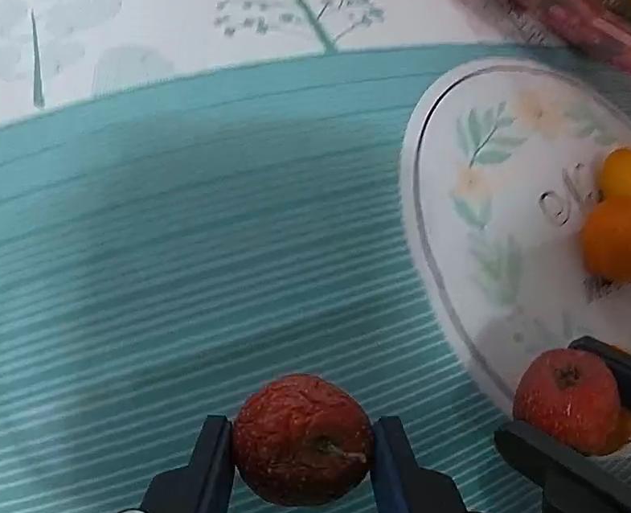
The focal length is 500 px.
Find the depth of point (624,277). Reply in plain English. The camera sees point (624,277) at a depth of 7.1 in.
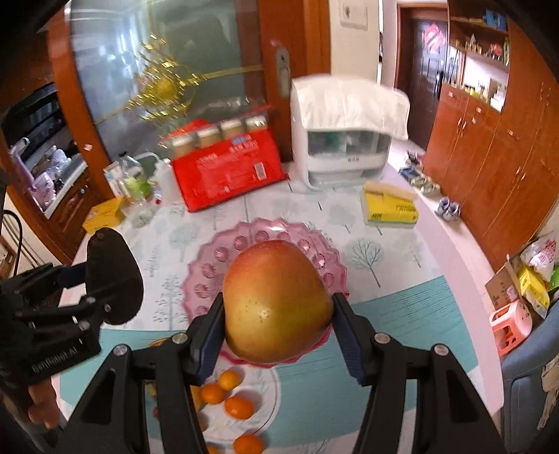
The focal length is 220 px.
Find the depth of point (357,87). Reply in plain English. The camera sees point (357,87) at a depth of 14.8 in.
